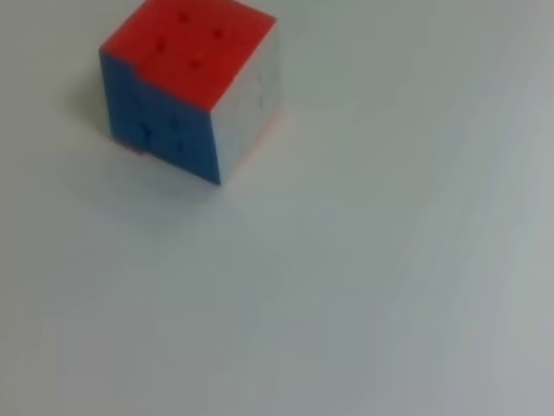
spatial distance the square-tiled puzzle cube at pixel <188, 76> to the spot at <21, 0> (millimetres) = 141
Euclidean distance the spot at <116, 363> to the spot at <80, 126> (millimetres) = 117
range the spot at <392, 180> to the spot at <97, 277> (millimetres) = 128
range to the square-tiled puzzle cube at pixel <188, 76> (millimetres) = 413
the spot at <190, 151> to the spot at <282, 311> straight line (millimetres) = 78
